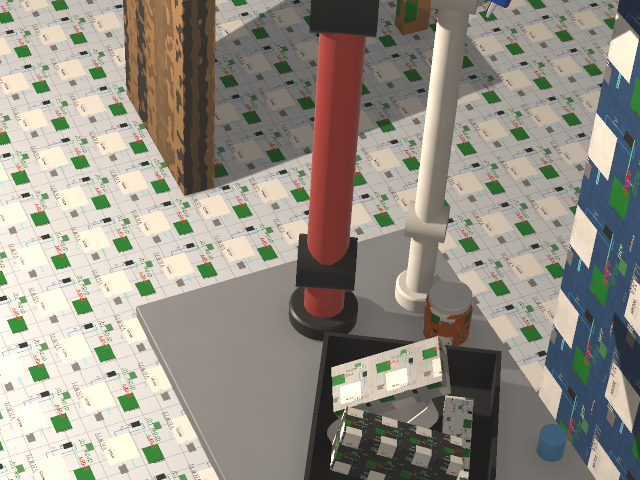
[request] What's the depth to the jar at (448,312)? Reply in plain English.
[reply] Roughly 3.09 metres from the viewpoint.
[request] What's the depth to the box at (393,449)? Reply in plain English.
[reply] Roughly 2.80 metres from the viewpoint.
[request] What's the depth to the cylinder at (551,442)? Reply in plain English.
[reply] Roughly 2.96 metres from the viewpoint.
[request] What's the depth to the point at (468,293)? Reply in plain English.
[reply] Roughly 3.11 metres from the viewpoint.
